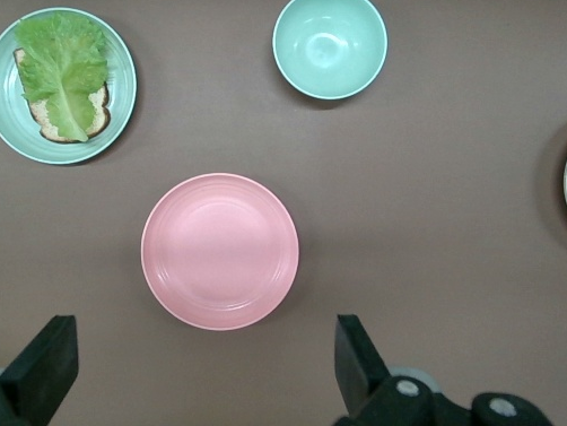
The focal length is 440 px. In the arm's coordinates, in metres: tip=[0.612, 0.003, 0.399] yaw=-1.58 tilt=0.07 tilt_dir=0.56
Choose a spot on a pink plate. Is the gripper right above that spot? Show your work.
Pink plate: pixel (220, 245)
Where the gripper would land: (240, 199)
Offset right in the picture ≈ -0.026 m
Offset up in the picture ≈ -0.059 m
Picture right, in the arm's axes = (cos(yaw), sin(yaw)) = (cos(-1.58), sin(-1.58)) = (-0.009, -1.000)
Picture up, in the arm's axes = (-sin(yaw), cos(yaw)) = (1.000, -0.009)
Move = offset right × picture right + offset up × picture up = -0.026 × (-0.009, -1.000) + (-0.059) × (1.000, -0.009) = (-0.059, 0.027) m
Goal = tip + move = (0.612, 0.003) + (-0.059, 0.027) = (0.553, 0.030) m
Distance to move = √((-0.059)² + 0.027²) = 0.065 m
Lined up (within 0.02 m)? 0.065 ≥ 0.02, so no
